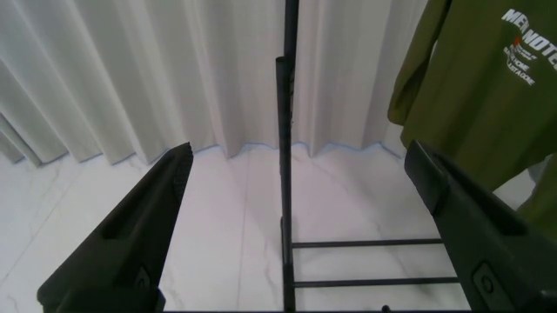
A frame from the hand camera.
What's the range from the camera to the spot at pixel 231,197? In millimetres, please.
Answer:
1195 mm or so.
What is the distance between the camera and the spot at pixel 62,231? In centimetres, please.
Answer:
Roughly 107.4 cm from the viewpoint.
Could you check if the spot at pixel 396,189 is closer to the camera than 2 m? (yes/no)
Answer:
yes
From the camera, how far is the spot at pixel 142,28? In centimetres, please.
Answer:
Roughly 99.3 cm from the viewpoint.
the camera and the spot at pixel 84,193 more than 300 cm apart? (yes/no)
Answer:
no
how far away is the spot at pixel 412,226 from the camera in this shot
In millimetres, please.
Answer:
1060 mm, roughly.
